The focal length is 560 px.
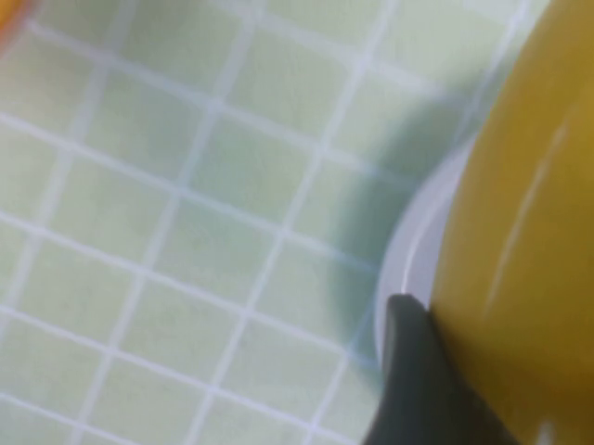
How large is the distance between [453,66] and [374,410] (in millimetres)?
187

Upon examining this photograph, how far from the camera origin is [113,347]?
0.25 meters

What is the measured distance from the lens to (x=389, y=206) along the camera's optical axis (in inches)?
9.44

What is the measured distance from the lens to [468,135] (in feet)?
0.78

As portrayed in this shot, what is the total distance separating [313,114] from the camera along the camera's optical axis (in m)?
0.23

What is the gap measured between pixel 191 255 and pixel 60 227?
57mm

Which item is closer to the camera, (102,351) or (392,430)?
(392,430)

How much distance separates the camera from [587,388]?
85 mm

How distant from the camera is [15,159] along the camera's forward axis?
0.773ft

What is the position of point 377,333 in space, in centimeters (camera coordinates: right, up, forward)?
(3.9, -4.6, 24.7)

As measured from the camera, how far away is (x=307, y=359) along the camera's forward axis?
249 millimetres

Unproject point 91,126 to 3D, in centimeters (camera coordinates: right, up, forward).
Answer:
(-8.2, 4.3, 23.3)

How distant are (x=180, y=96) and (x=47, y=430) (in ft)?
0.53

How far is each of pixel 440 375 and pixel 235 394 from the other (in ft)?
0.59

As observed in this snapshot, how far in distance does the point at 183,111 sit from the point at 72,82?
46mm

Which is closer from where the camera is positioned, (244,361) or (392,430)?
(392,430)

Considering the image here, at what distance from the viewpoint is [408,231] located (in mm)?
245

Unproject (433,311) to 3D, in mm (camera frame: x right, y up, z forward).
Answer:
(27, -15, 104)

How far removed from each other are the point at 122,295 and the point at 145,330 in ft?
0.06

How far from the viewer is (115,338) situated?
0.25 meters

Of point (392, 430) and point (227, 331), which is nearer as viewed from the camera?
point (392, 430)
